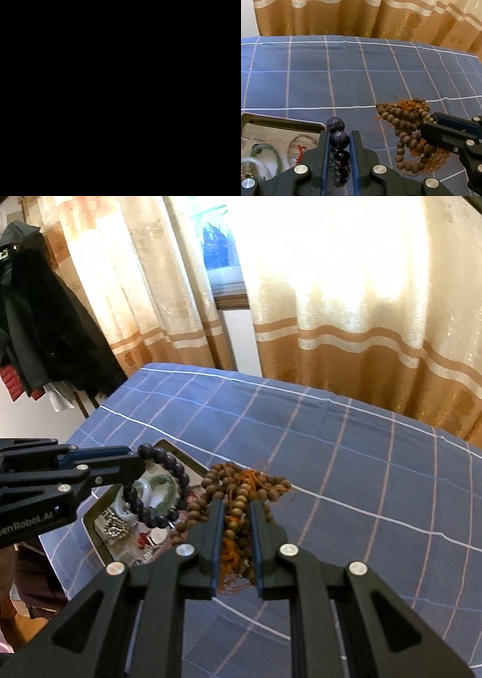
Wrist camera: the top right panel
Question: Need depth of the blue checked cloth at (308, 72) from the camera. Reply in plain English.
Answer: The distance between the lens and the blue checked cloth at (308, 72) is 35.7 cm.

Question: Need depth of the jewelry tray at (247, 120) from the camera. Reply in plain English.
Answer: The distance between the lens and the jewelry tray at (247, 120) is 25.2 cm.

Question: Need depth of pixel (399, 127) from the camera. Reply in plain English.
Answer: The distance between the lens and pixel (399, 127) is 15.8 cm.

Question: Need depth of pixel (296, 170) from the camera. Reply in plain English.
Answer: The distance between the lens and pixel (296, 170) is 7.5 cm.

